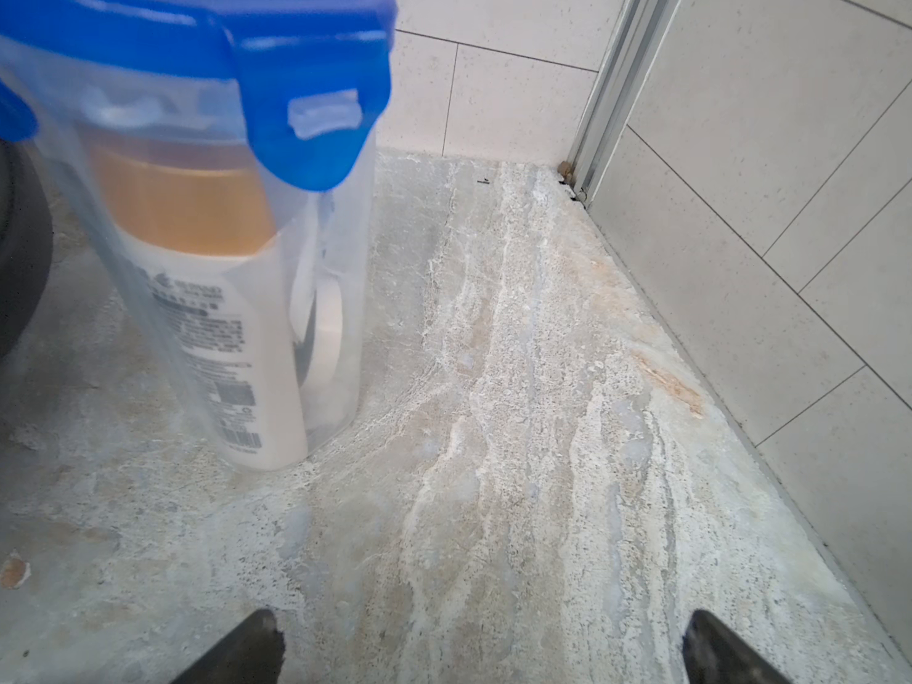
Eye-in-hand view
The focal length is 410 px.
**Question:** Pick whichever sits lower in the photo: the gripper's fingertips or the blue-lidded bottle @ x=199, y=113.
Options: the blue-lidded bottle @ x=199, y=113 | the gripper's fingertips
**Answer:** the gripper's fingertips

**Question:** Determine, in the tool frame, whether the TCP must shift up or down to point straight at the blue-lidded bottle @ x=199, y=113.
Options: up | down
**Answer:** up

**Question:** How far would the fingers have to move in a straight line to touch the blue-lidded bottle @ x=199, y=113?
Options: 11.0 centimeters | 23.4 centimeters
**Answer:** 11.0 centimeters

